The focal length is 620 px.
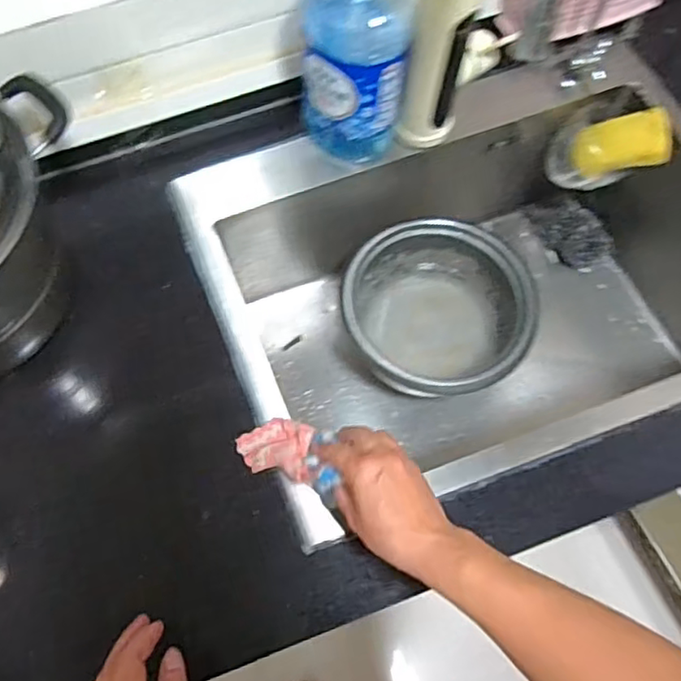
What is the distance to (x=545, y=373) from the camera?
844mm

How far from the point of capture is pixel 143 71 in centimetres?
67.5

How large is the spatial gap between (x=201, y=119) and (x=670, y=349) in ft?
2.147

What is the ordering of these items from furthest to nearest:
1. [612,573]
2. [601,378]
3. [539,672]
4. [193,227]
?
[612,573]
[601,378]
[193,227]
[539,672]

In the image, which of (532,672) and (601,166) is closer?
(532,672)

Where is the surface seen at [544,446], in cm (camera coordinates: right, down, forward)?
(18.3, 9.8, 58.8)

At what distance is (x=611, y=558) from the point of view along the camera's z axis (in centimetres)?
125.2

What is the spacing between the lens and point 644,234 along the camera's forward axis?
0.922 metres

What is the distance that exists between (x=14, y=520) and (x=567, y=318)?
2.481 ft

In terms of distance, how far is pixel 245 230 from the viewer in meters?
0.791

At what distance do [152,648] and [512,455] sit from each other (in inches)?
13.79

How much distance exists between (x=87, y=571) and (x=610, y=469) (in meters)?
0.530

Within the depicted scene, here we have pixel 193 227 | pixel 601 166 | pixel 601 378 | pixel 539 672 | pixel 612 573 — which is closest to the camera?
pixel 539 672

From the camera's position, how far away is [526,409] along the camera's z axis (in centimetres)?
83.5

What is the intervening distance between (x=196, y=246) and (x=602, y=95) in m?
0.525

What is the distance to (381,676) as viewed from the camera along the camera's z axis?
44.15 inches

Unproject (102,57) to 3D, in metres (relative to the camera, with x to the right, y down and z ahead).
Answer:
(-0.258, -0.305, 0.646)

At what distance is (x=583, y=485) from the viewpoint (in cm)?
59.2

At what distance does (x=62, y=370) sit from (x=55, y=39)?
349 mm

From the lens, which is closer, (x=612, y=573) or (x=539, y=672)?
(x=539, y=672)

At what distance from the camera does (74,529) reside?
62.0 centimetres

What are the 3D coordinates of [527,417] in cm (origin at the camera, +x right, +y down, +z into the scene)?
(23.9, 10.1, 83.3)
